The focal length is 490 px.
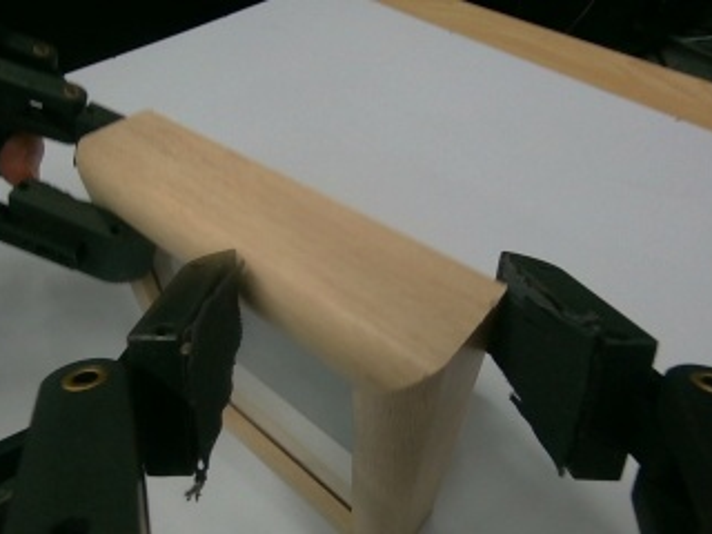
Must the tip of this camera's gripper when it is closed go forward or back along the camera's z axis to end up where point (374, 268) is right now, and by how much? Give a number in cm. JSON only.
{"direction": "back", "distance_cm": 2.1}

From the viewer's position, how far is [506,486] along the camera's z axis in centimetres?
18.4

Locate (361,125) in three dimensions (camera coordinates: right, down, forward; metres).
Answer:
(0.003, -0.101, 0.348)

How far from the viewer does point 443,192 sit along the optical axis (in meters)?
0.30

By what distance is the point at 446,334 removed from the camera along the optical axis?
0.08 meters

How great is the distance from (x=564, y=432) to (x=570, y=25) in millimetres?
1538

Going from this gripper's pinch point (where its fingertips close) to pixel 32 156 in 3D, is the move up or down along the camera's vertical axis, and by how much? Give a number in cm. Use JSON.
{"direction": "up", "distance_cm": 4.7}

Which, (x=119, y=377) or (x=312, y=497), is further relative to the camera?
(x=312, y=497)

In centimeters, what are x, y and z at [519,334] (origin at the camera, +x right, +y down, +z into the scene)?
(2.8, 1.2, 8.7)

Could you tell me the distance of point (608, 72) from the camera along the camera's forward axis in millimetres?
417

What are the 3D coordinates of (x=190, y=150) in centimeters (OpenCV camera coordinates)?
(-5.0, -3.5, 14.1)

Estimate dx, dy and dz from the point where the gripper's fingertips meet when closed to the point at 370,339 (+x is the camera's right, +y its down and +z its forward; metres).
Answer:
(0.003, 0.006, -0.032)

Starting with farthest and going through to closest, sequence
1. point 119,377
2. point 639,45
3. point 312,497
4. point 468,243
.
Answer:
point 639,45 > point 468,243 > point 312,497 > point 119,377

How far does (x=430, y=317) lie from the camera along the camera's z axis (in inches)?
3.33

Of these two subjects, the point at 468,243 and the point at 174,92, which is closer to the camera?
the point at 468,243

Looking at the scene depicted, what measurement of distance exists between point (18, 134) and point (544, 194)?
0.861 ft

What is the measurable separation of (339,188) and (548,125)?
15.1 cm

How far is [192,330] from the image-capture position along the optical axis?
0.07 metres

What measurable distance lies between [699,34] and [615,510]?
202.4 centimetres

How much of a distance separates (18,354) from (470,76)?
0.36 metres

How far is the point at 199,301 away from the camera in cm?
7.5

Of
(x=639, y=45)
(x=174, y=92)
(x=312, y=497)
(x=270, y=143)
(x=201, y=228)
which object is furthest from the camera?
(x=639, y=45)

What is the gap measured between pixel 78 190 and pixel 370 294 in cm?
30.4

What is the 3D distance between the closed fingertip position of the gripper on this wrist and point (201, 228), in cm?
4.2

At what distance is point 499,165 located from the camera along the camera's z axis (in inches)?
12.20

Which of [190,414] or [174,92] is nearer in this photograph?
[190,414]

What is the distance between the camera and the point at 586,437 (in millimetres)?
74
